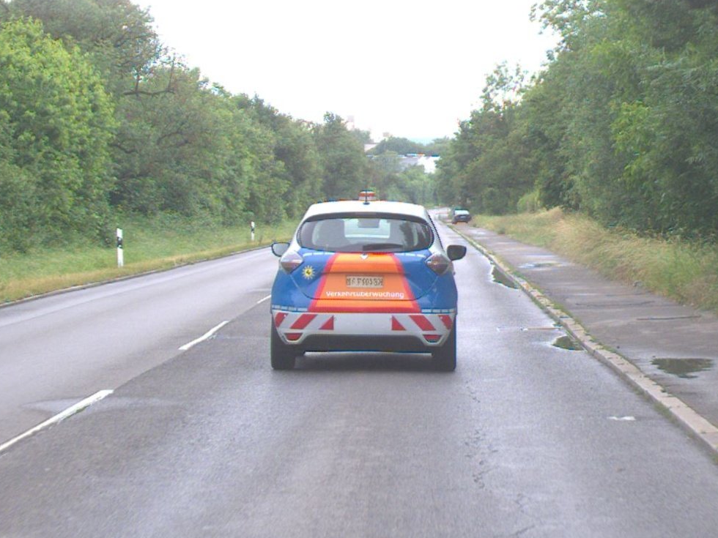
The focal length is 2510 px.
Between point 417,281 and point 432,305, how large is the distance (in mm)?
253

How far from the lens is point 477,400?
19.4 metres

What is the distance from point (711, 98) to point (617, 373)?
979 centimetres

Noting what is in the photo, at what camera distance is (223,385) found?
2085 cm

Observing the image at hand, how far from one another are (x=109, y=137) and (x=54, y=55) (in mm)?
5990

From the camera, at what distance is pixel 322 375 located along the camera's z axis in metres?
21.9

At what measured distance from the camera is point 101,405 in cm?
1914

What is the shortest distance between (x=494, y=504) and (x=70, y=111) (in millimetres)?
61447

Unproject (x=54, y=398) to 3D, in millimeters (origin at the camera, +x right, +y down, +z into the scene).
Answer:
(-2429, 1025, 20181)

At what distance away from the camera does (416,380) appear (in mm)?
21793

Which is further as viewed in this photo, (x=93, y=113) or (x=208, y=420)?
(x=93, y=113)

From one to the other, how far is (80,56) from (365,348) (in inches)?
2183

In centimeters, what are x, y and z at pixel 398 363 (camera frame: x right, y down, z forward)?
(34, 82, 2189)

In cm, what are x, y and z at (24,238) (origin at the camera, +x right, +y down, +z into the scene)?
(-837, -75, 6321)

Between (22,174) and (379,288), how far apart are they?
4374 centimetres

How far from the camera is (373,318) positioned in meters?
21.8

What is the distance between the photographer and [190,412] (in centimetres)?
1837

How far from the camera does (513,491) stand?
13.3 m

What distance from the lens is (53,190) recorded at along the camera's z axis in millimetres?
64747
